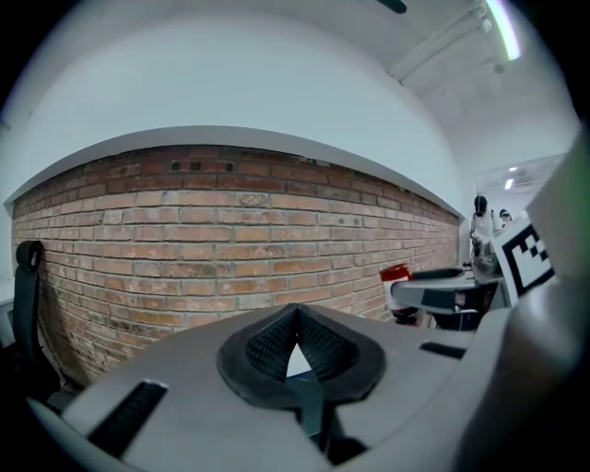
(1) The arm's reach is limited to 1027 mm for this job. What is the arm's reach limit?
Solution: The arm's reach limit is 1027 mm.
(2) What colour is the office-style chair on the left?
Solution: The chair on the left is black.
(3) Along the viewing direction, how far away is the spot seen at x=395, y=274 (inches)? Just the number.
Solution: 6.1
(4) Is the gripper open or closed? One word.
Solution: Closed
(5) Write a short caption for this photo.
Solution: A fisheye view over a robot gripper facing a brick wall, with a black-and-white marker at the right.
